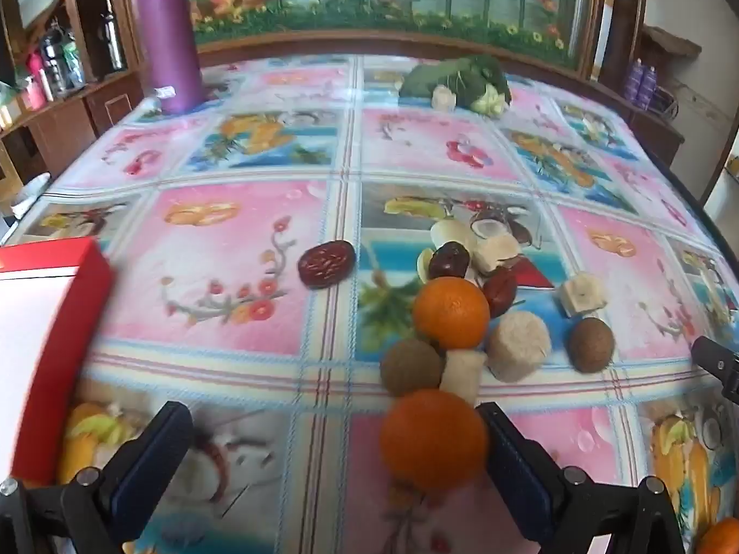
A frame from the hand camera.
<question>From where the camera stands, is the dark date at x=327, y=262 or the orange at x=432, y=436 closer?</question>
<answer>orange</answer>
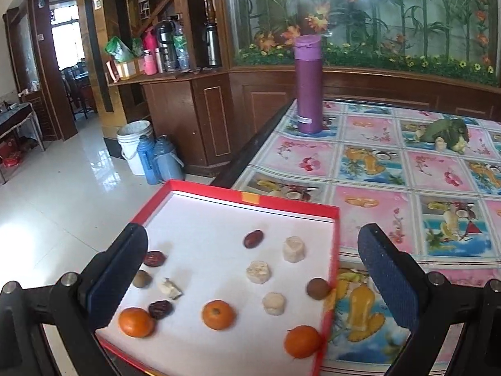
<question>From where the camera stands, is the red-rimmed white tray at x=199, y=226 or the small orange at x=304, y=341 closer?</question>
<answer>small orange</answer>
